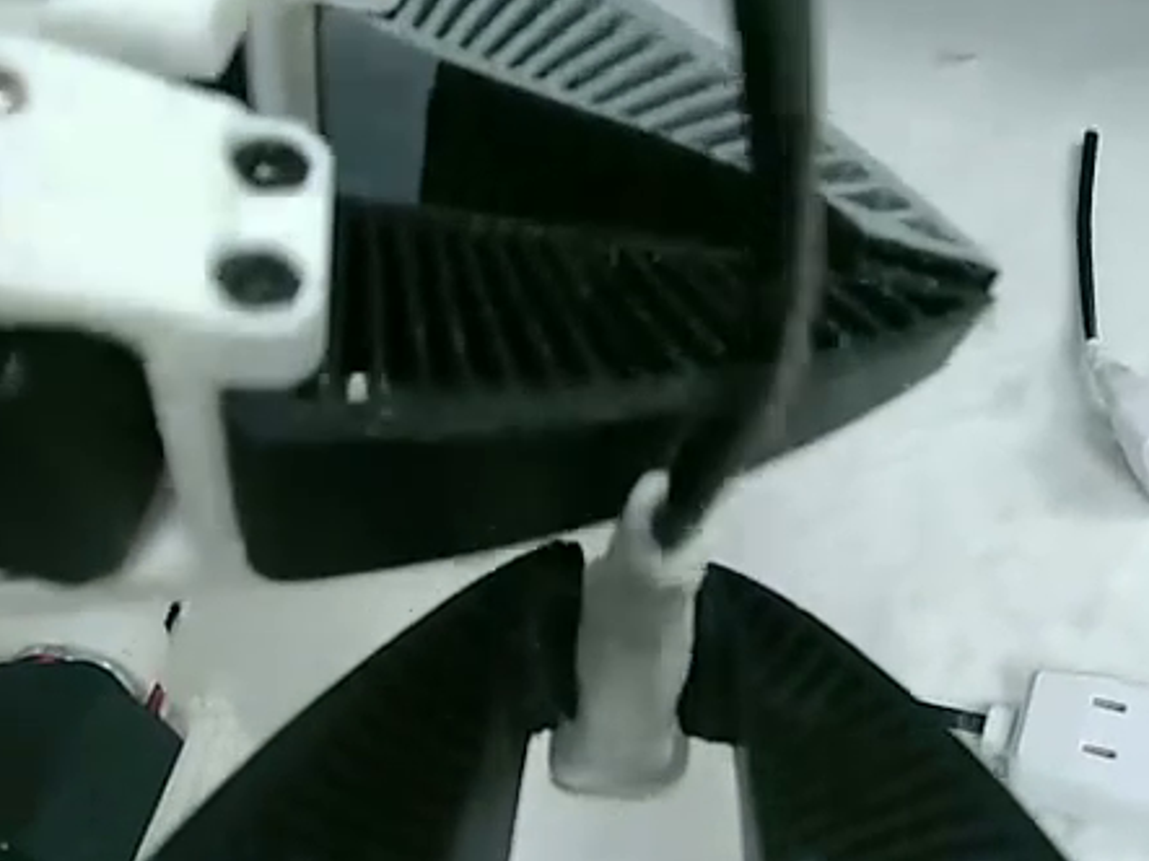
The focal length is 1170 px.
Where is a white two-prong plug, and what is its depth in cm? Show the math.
Position in the image: (623, 652)
Endpoints: (578, 631), (694, 642)
Size in pixels = sqrt((694 - 578)^2 + (642 - 631)^2) = 117 px
Physical size ≈ 1.2 cm
Depth = focal length * physical size / size in pixels = 1170 * 1.2 / 117 = 12.0 cm
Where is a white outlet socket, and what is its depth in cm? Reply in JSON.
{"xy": [1129, 755], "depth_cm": 26.4}
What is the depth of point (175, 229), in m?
0.070
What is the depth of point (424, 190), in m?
0.103
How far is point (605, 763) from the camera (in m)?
0.125
